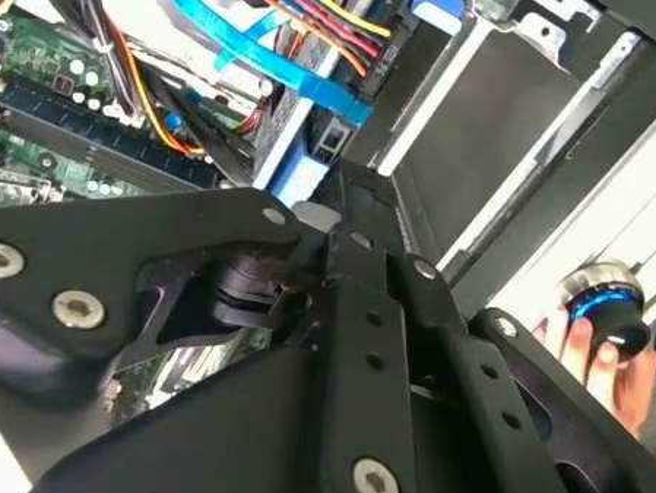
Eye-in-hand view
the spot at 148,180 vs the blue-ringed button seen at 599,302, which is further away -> The blue-ringed button seen at 599,302
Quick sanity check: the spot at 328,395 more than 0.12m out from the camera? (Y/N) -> N
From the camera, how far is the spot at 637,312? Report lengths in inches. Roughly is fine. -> About 17in
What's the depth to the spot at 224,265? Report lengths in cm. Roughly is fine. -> About 10cm
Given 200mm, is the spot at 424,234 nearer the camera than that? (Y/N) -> N
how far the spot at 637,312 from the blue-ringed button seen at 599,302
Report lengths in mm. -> About 29mm
